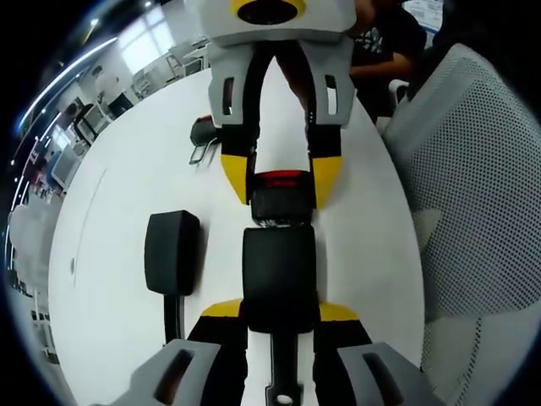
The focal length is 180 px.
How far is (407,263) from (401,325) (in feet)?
0.17

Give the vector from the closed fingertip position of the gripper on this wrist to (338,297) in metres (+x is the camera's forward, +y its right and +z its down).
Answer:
(0.000, 0.041, 0.002)

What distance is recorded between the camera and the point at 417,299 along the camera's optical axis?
4.01 inches

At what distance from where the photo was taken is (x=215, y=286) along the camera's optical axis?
0.425 ft

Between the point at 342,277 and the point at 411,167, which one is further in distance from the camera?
the point at 411,167

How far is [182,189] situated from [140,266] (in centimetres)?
9.8

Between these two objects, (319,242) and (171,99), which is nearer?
(319,242)

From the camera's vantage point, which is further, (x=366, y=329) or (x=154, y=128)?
(x=154, y=128)

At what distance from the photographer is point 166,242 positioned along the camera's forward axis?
0.412ft

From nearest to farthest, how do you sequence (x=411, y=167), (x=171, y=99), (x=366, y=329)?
1. (x=366, y=329)
2. (x=411, y=167)
3. (x=171, y=99)

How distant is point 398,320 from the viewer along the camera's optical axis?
0.324ft

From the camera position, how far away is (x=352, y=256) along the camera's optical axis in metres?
0.13

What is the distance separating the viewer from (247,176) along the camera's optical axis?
0.444 ft

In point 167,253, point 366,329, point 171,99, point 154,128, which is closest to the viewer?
point 366,329

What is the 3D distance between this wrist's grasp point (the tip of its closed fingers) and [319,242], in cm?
5.1

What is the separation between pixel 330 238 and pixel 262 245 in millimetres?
54

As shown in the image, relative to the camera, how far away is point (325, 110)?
9.9 centimetres

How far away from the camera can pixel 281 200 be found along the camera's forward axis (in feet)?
0.45

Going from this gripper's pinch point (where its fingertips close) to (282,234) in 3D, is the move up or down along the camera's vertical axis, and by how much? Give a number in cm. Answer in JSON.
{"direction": "up", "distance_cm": 4.5}

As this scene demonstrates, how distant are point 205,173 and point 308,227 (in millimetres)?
126

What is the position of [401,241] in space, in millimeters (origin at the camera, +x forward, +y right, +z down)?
(125, 106, 23)

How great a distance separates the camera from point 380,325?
101 millimetres

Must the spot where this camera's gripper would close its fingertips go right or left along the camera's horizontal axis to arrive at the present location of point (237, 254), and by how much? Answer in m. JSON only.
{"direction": "left", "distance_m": 0.035}

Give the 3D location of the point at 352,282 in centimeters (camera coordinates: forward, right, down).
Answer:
(11.9, 5.6, 5.1)

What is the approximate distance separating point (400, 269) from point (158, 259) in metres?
0.20

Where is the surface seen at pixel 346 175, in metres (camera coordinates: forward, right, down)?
(0.156, 0.064, -0.036)

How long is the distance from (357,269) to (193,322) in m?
0.14
